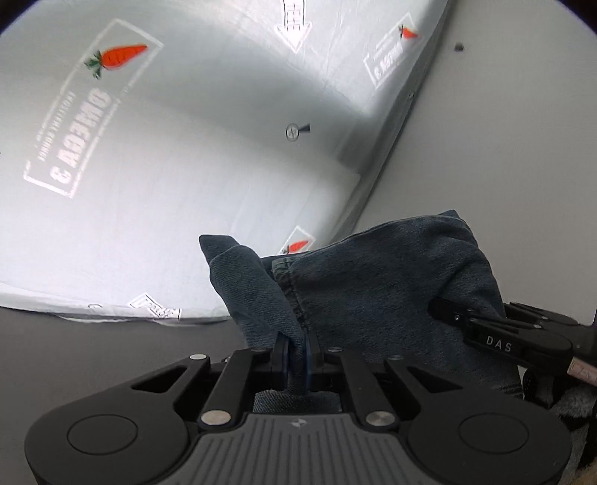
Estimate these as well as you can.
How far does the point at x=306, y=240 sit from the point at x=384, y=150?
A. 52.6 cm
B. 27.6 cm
B.
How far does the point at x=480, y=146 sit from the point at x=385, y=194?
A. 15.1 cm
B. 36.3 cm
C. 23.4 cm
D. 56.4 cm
C.
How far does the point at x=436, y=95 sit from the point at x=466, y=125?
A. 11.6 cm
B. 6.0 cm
A.
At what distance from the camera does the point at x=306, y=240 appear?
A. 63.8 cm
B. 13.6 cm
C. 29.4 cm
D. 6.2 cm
A.
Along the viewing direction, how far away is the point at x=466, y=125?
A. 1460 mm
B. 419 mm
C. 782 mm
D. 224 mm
B.
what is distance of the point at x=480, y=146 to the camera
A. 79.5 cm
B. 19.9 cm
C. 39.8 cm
C.
